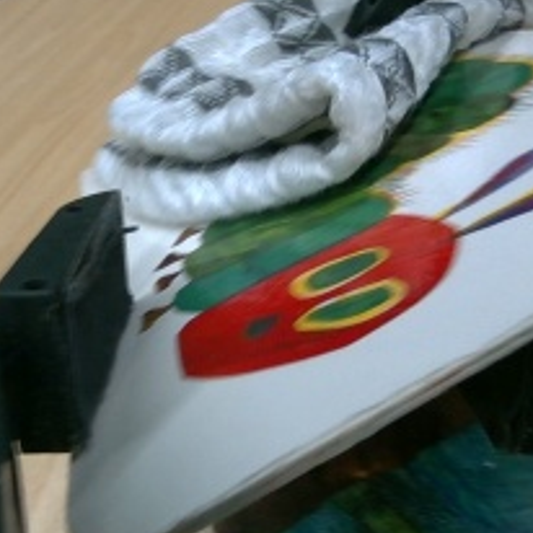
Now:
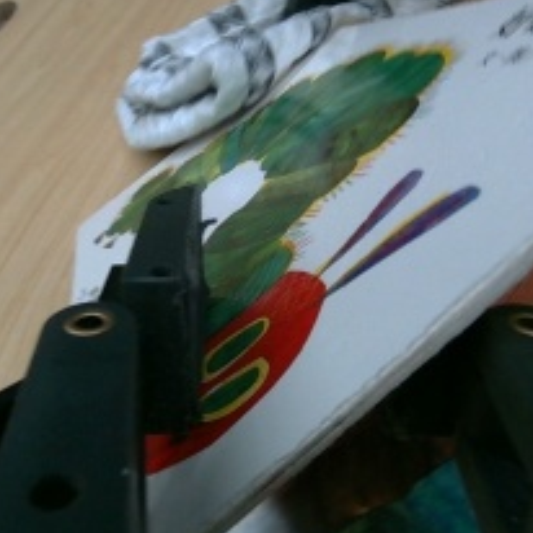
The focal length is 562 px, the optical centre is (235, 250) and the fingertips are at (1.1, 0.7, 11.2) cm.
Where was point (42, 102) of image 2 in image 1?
[51, 63]
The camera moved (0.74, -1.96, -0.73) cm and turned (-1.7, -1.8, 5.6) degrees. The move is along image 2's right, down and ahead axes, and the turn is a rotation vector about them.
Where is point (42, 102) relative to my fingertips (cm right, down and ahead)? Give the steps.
Same point in image 1: (51, 63)
Lens distortion: small
Without the rotation = (51, 63) rotated by (1.7, 1.8, -5.6) degrees = (51, 64)
Disparity in y = 64 - 102 = -38 px
Pixels from centre = 64 - 250 = -186 px
Depth = (focal length * move down - pixels from centre * move ahead) / disparity = (562 * (-1.96) - (-186) * (-0.73)) / (-38) = (-1101.52 - 135.78) / (-38) = -1237.3 / (-38) = 32.6 cm
Right of the camera = (x - centre x) * depth / focal length = (42 - 235) * 32.6 / 562 = -11.2 cm
Down from the camera = (y - centre y) * depth / focal length = (102 - 250) * 32.6 / 562 = -8.6 cm
From the fingertips = (right, down, depth) - fingertips = (-11.2, -8.6, 32.6) - (1.1, 0.7, 11.2) = (-12.3, -9.3, 21.4) cm
If I closed now, would that point be between the fingertips? no
